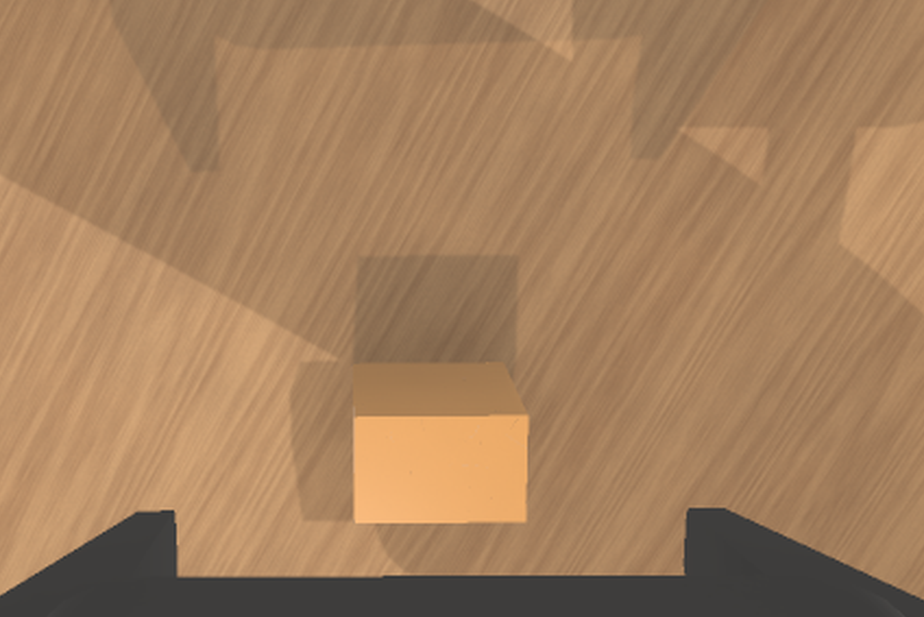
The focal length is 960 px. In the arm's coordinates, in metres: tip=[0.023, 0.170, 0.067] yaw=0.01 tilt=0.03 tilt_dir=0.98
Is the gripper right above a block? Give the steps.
Block: at (439, 443)
Going straight down, the gripper lands at: (413, 444)
Offset right in the image ≈ 0.004 m
Offset up in the image ≈ 0.000 m
Image right, in the arm's axes = (cos(yaw), sin(yaw)) = (cos(0.01), sin(0.01)) = (1.000, 0.010)
Image up, in the arm's axes = (-sin(yaw), cos(yaw)) = (-0.010, 1.000)
Move = offset right × image right + offset up × image up = 0.004 × (1.000, 0.010) + 0.000 × (-0.010, 1.000) = (0.004, 0.000) m
Target = tip + move = (0.023, 0.170) + (0.004, 0.000) = (0.027, 0.170) m
Distance to move = √(0.004² + 0.000²) = 0.004 m
Lined up (within 0.02 m)? 0.004 < 0.02, so yes
